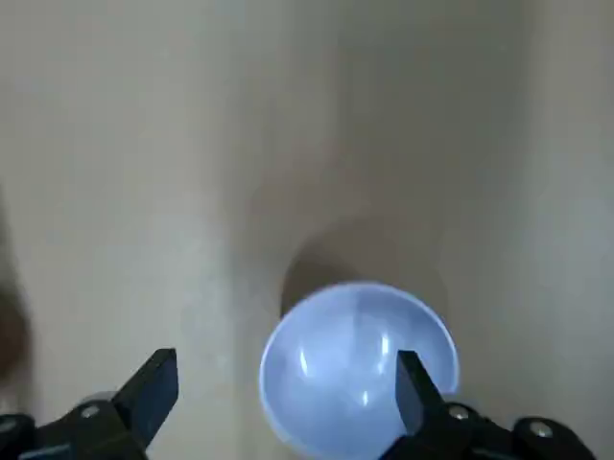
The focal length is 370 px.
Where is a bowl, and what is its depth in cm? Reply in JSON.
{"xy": [329, 356], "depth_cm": 27.6}
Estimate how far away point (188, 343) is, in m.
0.287
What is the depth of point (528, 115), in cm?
26.3
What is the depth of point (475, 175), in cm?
27.0
